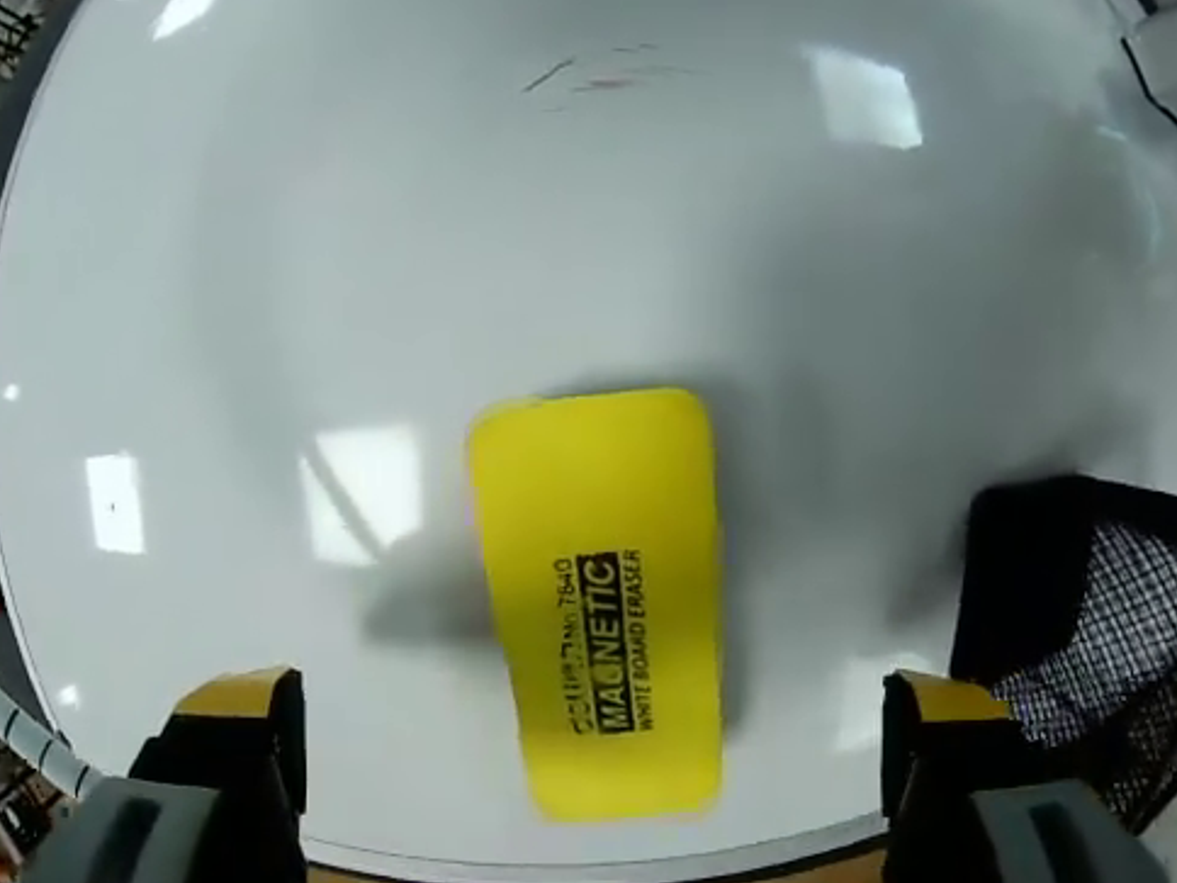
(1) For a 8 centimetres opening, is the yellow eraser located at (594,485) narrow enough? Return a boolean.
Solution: True
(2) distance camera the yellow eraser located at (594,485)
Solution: About 0.103 metres.
